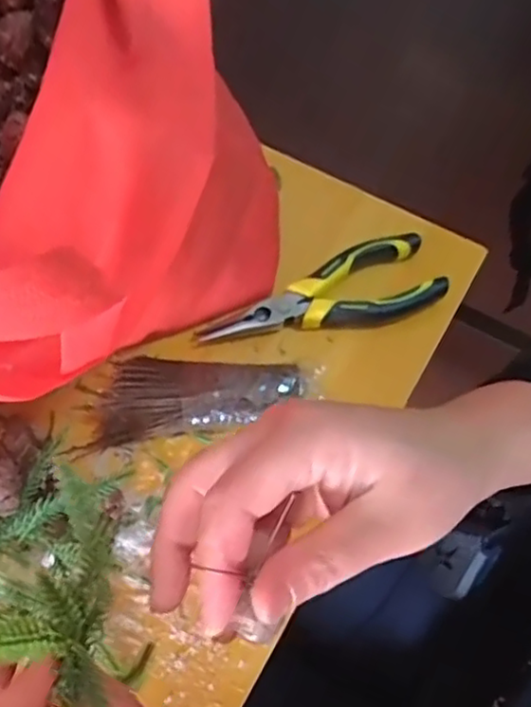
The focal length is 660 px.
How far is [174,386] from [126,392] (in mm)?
29

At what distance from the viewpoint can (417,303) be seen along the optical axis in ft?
1.481

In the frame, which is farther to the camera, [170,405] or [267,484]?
[170,405]

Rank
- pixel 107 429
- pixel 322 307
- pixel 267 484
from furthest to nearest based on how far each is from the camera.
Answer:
pixel 322 307
pixel 107 429
pixel 267 484

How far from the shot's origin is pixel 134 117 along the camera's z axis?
0.323 meters

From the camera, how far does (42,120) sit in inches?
12.09

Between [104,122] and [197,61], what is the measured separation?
0.223ft

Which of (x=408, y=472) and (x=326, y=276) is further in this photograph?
(x=326, y=276)

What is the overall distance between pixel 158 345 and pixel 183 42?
0.160 metres

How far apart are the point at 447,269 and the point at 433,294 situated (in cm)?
4.5

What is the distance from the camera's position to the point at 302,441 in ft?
0.691

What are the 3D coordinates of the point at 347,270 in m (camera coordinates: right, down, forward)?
(0.052, -0.048, 0.460)

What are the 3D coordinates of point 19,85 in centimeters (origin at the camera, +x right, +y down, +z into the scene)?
(-15.0, -15.3, 42.9)

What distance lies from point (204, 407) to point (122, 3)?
206mm

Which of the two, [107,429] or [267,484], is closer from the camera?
[267,484]

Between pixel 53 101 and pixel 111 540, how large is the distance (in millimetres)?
218

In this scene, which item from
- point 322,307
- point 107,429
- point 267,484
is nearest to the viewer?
point 267,484

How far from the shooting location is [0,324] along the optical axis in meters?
0.182

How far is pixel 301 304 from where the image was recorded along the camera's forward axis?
44.0 centimetres

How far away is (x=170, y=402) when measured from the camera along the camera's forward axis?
0.391 metres

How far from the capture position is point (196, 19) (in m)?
0.367

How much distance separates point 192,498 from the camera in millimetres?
220

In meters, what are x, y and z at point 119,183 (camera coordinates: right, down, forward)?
(-0.068, -0.073, 0.319)
